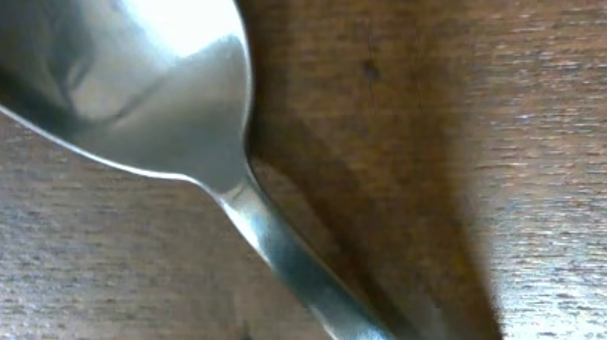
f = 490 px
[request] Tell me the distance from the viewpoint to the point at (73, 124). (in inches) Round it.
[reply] 4
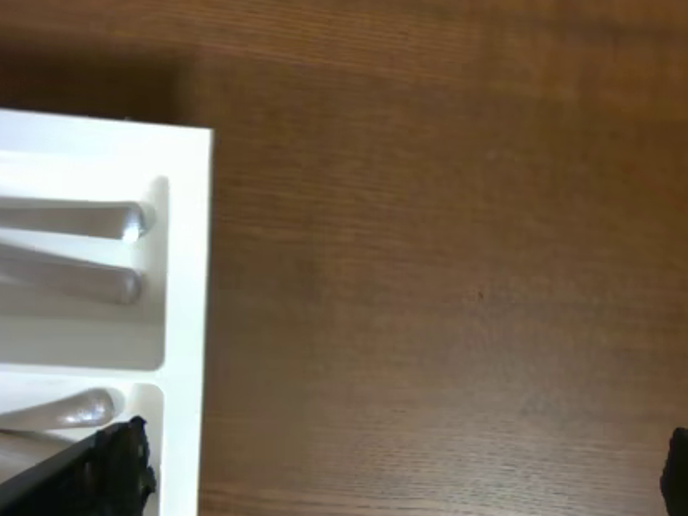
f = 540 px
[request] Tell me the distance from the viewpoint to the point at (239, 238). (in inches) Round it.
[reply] 12
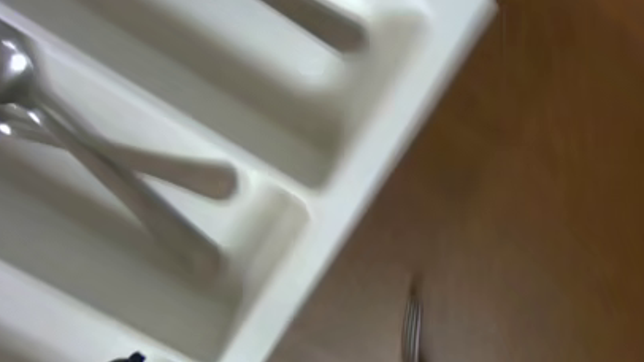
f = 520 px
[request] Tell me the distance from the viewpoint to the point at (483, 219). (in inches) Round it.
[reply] 11
